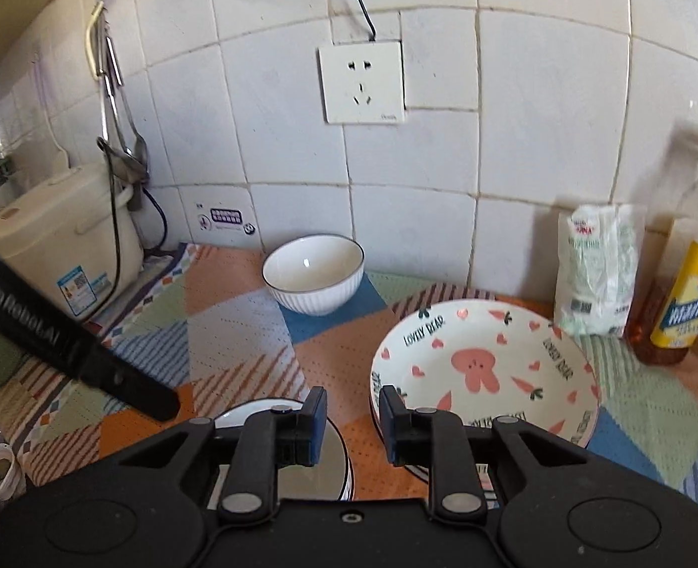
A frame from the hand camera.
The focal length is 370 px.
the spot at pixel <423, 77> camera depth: 0.329 m
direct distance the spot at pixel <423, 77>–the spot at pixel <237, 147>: 0.261 m
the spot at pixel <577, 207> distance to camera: 0.339 m
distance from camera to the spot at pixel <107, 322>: 0.478 m
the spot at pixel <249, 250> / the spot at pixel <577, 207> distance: 0.464 m
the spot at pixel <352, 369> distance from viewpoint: 0.370 m
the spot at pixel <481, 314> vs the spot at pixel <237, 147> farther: The spot at pixel <237, 147>
